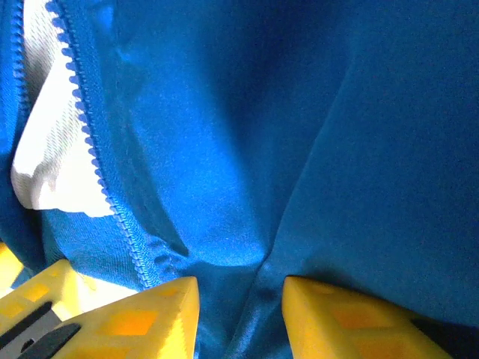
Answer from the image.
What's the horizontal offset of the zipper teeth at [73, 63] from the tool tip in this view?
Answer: Left 6.2 cm.
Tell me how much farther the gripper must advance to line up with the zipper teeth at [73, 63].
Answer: 4.4 cm.
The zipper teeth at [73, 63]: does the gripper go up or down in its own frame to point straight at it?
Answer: Up.
